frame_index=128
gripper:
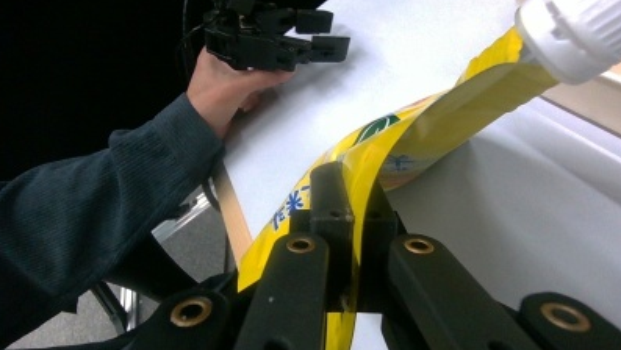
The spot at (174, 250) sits one hundred thirty-eight centimetres from the camera.
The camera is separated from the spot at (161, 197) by thirty-four centimetres.
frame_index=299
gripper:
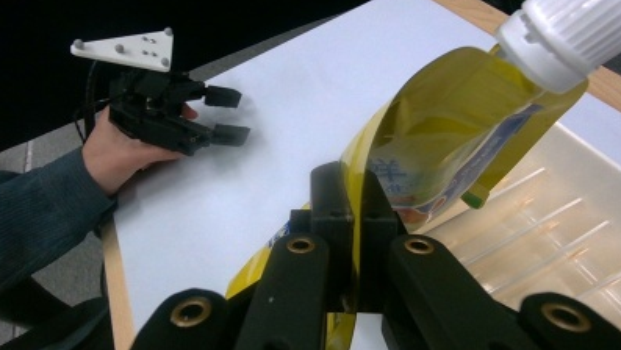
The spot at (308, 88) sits forty-three centimetres from the camera.
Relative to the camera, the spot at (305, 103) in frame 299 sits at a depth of forty-two centimetres.
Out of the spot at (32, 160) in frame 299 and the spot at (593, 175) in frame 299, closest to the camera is the spot at (593, 175) in frame 299.
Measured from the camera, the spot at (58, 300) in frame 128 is thirty-six centimetres away.
